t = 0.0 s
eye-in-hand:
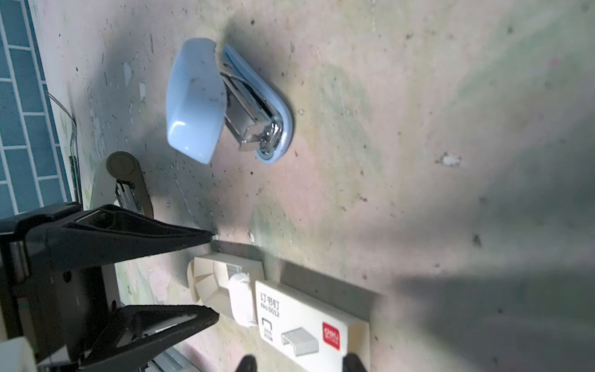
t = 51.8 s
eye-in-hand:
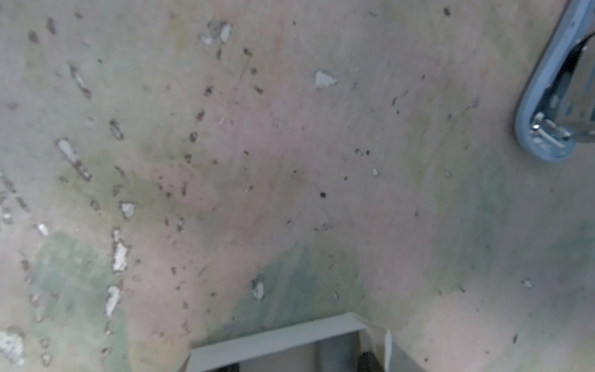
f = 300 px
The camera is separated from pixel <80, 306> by 82 millimetres.
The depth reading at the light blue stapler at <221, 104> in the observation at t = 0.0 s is 110 millimetres.
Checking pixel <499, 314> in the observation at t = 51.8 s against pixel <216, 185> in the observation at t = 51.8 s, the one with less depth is pixel <216, 185> in the observation at t = 51.8 s.
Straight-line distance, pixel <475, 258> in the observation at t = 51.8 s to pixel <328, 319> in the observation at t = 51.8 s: 61 millimetres.
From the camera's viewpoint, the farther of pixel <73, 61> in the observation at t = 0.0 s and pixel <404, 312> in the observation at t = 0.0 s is pixel <73, 61> in the observation at t = 0.0 s.
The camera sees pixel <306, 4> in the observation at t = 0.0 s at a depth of 117 millimetres.
